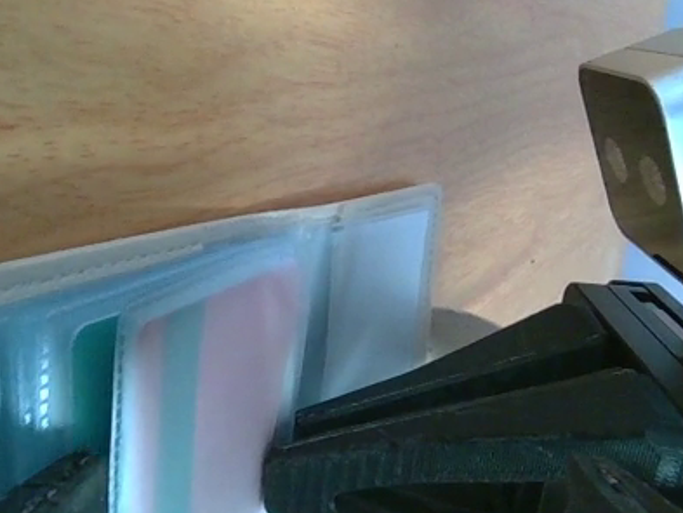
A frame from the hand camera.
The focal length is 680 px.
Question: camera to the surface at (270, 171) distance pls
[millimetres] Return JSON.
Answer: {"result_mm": 138}

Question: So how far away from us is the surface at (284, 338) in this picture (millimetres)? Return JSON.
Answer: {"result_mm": 139}

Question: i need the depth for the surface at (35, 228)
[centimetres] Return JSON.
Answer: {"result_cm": 9.4}

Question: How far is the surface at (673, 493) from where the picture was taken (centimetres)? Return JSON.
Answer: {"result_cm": 11.8}

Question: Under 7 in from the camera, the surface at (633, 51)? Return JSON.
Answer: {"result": true}

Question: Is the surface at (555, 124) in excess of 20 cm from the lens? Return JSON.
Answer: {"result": true}

